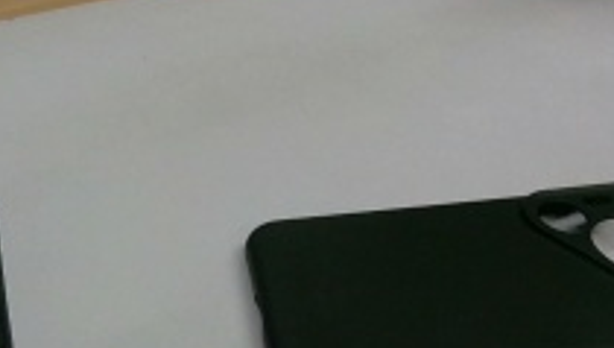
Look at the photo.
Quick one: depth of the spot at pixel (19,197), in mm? Its depth is about 246 mm.
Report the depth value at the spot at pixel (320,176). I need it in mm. I'd say 267 mm.
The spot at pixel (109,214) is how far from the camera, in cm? Estimated at 24.1 cm.
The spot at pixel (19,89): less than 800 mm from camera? yes
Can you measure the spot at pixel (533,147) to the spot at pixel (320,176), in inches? About 3.9 in.
